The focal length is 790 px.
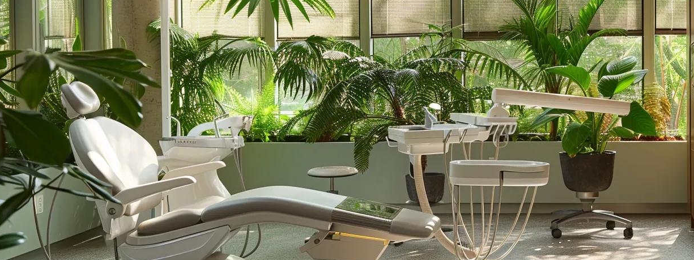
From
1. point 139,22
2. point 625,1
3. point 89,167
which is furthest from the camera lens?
point 625,1

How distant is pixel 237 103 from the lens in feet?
20.8

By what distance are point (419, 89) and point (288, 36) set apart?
1.72 meters

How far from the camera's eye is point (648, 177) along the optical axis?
5.69 m

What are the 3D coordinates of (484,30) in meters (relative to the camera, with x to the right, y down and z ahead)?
(1.10, -0.79, 6.32)

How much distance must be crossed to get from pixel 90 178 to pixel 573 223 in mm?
4180

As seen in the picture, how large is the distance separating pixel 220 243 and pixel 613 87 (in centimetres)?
286

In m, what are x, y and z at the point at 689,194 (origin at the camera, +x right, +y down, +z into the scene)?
(2.19, 0.41, 5.03)

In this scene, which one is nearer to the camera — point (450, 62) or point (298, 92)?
point (450, 62)

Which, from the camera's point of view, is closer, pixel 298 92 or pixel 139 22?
pixel 139 22

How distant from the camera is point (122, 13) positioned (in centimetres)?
510

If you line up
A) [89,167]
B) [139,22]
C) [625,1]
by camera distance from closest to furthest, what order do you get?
[89,167] → [139,22] → [625,1]

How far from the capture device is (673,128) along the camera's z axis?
6.08m

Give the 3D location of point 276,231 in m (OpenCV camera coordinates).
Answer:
(-0.47, 0.68, 5.33)

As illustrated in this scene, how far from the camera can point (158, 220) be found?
3.31m

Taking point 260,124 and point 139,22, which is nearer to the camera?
point 139,22

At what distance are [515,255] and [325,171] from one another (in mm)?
1288

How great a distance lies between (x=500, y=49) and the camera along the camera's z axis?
6.33 meters

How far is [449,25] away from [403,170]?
4.21 ft

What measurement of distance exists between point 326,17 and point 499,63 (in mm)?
1541

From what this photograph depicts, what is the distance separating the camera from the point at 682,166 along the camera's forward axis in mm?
5657

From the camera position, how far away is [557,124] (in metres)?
5.85

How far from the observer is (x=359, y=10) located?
253 inches
